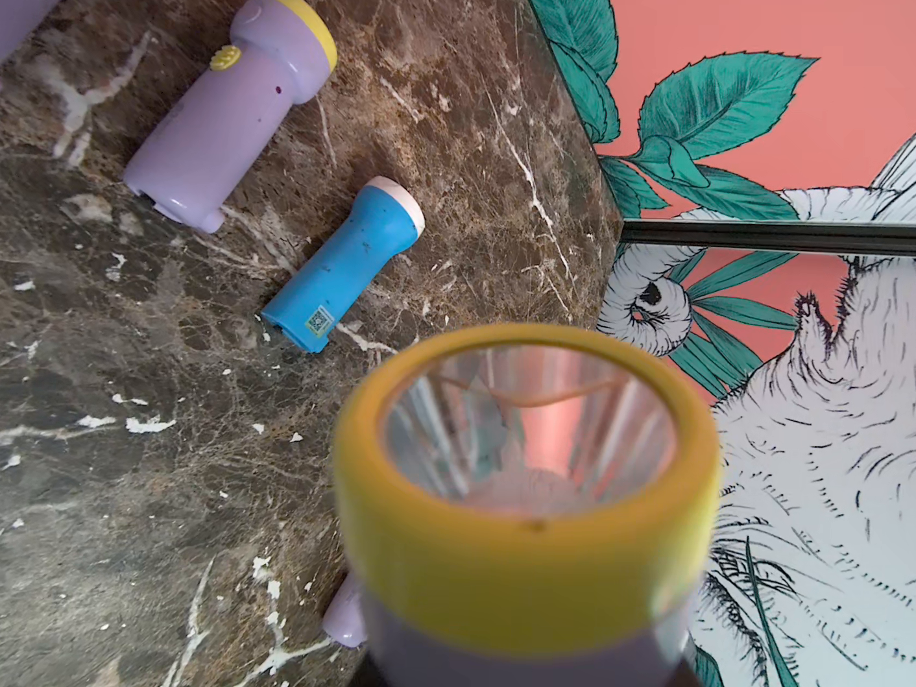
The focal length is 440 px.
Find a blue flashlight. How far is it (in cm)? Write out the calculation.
Pixel: (383, 226)
Opposite edges: (288, 337), (407, 192)
Apparent size = sqrt((407 - 288)**2 + (337 - 192)**2) = 188 px
True size ~ 11.6 cm
Depth = focal length * true size / apparent size = 440 * 11.6 / 188 = 27.1 cm
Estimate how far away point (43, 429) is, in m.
0.196
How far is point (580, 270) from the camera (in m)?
0.654
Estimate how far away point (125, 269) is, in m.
0.212
